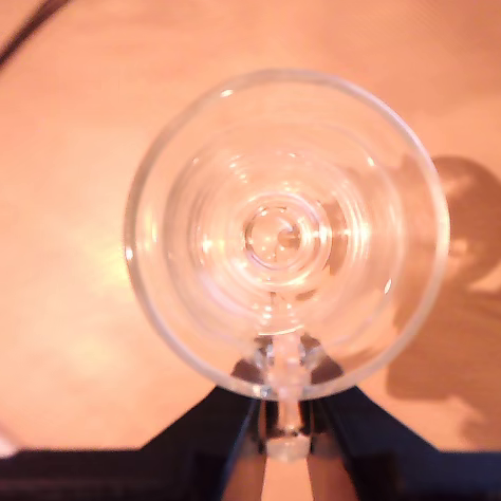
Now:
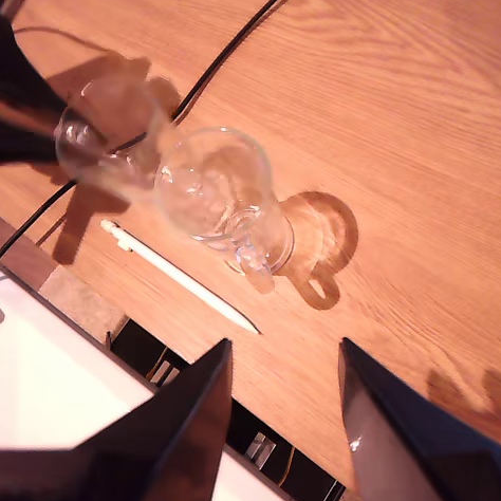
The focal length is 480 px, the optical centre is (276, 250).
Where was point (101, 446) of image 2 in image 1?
on the gripper
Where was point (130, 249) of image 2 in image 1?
out of view
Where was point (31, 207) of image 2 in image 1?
out of view
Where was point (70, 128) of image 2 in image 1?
out of view
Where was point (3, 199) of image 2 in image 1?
out of view
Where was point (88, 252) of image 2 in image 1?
out of view
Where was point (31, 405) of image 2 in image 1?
out of view
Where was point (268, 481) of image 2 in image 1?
out of view
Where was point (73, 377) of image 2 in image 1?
out of view
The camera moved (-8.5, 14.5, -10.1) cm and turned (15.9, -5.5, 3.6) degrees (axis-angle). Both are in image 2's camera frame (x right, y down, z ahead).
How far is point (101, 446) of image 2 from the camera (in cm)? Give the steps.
Match in image 1: it moves with the camera, so can't triangulate
Depth ≈ 7.9 cm
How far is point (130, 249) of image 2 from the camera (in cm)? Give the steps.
Match in image 1: out of view, so can't triangulate
Depth ≈ 36.5 cm
